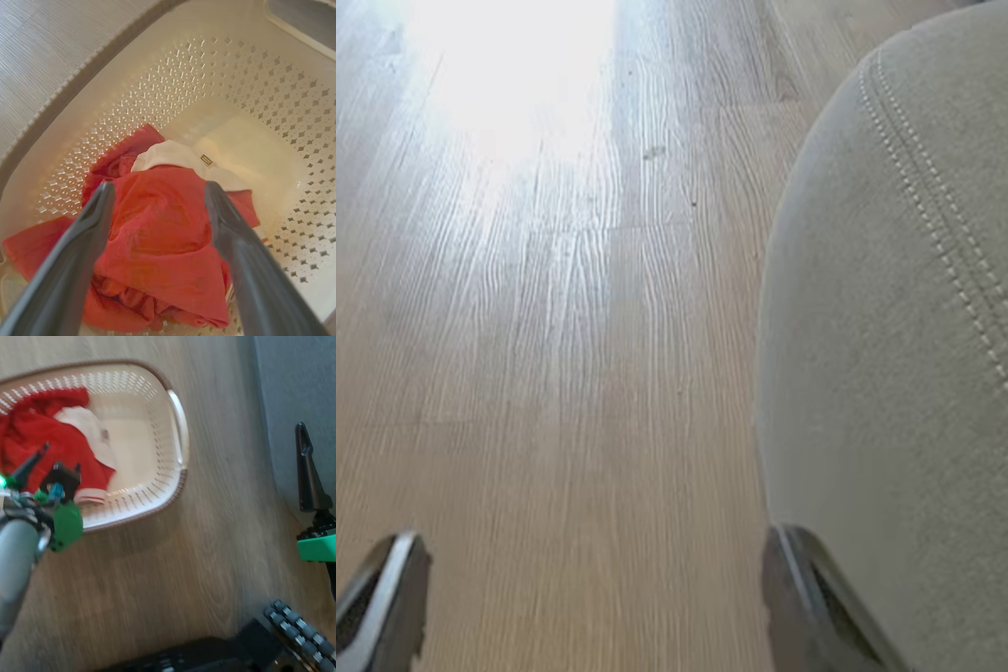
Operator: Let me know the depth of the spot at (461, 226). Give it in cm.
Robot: I'd say 90.0 centimetres.
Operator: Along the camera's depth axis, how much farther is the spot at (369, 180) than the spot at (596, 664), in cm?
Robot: The gap is 48.3 centimetres.
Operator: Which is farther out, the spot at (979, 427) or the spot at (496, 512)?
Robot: It's the spot at (496, 512).
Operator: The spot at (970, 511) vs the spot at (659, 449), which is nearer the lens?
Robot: The spot at (970, 511) is in front.
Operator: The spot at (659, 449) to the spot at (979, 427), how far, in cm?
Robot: Approximately 43.1 centimetres.
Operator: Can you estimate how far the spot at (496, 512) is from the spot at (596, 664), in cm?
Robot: Close to 14.4 centimetres.
